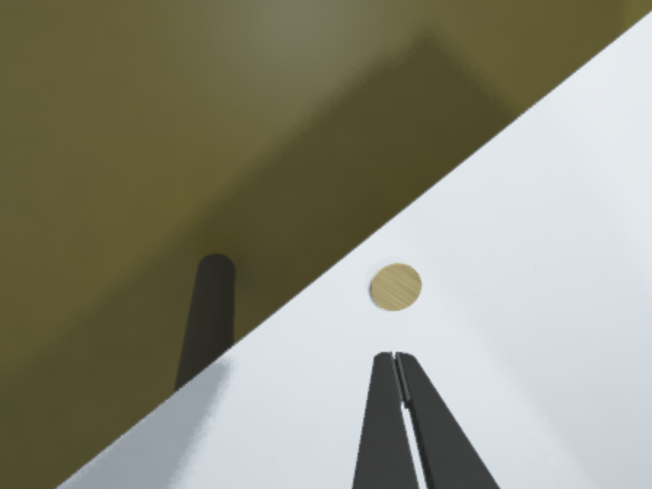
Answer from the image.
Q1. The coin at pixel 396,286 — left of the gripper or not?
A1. No

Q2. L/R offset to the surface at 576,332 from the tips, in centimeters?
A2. Right: 11.5cm

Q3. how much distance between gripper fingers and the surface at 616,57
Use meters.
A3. Roughly 0.169m

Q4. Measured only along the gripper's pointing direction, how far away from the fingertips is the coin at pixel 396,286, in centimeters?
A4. Roughly 8.9cm

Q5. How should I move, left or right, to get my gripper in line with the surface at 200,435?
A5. Left

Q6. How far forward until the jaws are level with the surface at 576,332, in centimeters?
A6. Roughly 9.3cm

